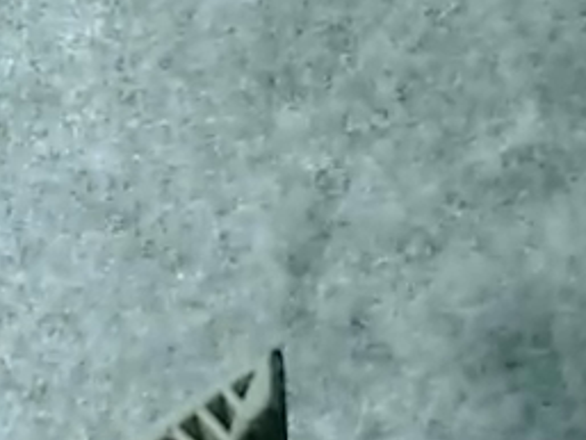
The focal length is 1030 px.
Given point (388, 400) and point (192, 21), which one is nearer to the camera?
point (388, 400)

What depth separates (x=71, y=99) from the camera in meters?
0.19

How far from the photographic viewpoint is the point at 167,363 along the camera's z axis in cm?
17.5

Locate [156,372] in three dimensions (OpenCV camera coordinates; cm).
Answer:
(-2.3, 2.6, 17.6)

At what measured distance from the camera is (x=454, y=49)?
159 mm

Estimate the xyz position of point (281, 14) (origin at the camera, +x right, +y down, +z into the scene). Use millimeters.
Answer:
(-2, -35, 175)

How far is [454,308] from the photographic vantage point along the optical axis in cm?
15.2

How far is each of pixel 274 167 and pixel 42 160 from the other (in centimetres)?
5.0

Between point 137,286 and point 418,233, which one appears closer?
point 418,233

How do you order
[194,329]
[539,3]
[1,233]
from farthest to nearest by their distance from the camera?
[1,233], [194,329], [539,3]

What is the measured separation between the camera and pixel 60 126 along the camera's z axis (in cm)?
19.5

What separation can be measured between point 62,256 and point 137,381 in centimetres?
2.8

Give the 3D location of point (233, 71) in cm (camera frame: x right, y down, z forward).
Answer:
(-1.0, -2.5, 17.8)

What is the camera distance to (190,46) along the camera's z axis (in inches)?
7.21

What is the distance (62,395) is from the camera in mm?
185

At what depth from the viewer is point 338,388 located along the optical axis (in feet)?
0.52

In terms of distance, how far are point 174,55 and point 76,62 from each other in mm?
22

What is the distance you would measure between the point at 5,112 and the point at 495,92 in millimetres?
98

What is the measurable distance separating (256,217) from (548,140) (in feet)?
0.16

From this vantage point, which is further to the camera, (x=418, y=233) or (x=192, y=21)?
(x=192, y=21)

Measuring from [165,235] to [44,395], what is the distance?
1.45 inches

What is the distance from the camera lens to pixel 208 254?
0.17m

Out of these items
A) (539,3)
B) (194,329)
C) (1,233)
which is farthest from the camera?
(1,233)
